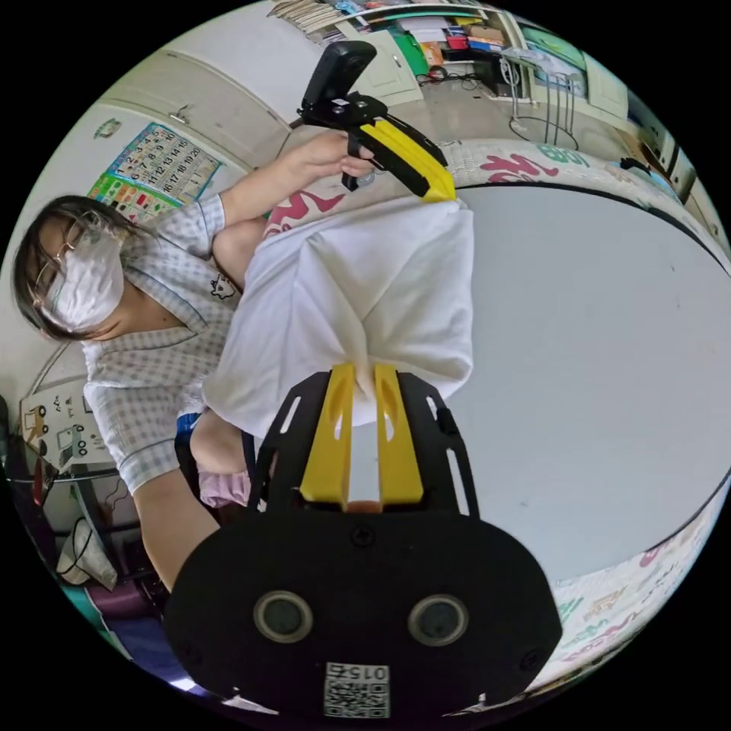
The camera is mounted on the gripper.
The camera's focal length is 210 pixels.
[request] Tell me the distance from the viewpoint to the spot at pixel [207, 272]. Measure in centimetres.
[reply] 46.0
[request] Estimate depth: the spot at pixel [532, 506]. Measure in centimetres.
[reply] 15.6
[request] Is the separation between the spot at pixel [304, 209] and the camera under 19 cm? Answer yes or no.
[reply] No
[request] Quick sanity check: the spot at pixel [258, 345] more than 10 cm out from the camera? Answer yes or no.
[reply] Yes
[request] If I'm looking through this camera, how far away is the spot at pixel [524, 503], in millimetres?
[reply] 161
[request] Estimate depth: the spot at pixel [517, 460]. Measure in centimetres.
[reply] 17.3
